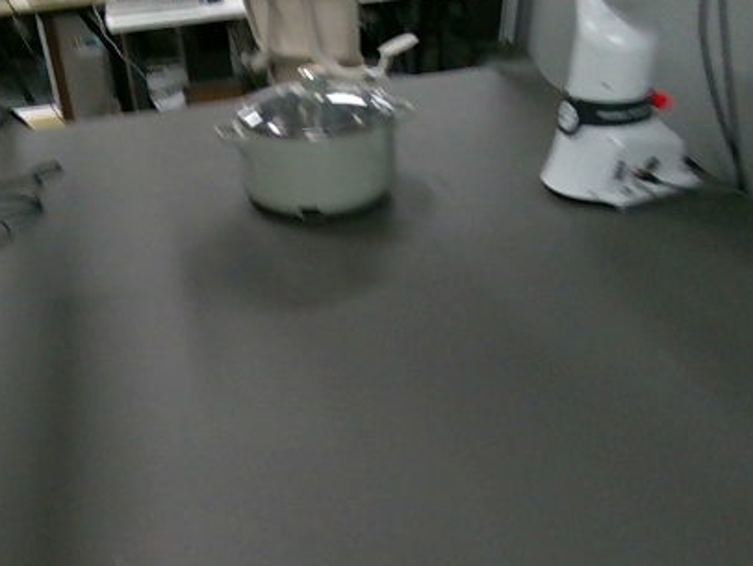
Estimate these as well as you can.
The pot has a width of 255 mm.
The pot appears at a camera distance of 1010 mm.
